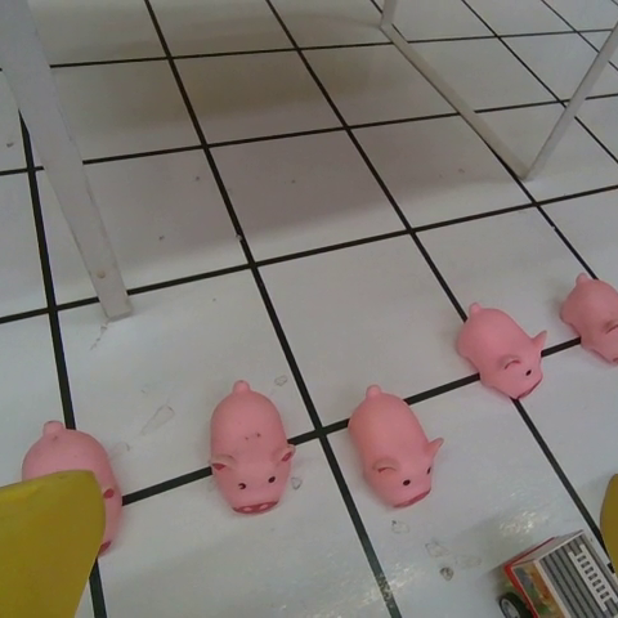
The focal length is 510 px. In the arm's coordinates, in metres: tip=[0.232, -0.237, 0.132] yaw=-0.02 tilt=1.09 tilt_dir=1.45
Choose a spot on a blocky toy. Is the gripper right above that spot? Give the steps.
Blocky toy: at (567, 578)
Where the gripper would land: (287, 588)
Gap right in the picture ≈ 0.095 m
Gap up in the picture ≈ 0.001 m
Picture right, in the arm's axes = (cos(yaw), sin(yaw)) = (cos(-0.02), sin(-0.02)) = (1.000, -0.020)
Picture up, in the arm's axes = (-sin(yaw), cos(yaw)) = (0.020, 1.000)
Move = gap right × picture right + gap up × picture up = 0.095 × (1.000, -0.020) + 0.001 × (0.020, 1.000) = (0.095, -0.001) m
New position = tip + move = (0.232, -0.237) + (0.095, -0.001) = (0.327, -0.238) m
Distance to move = √(0.095² + (-0.001)²) = 0.095 m
Lined up (within 0.02 m)? 0.095 ≥ 0.02, so no
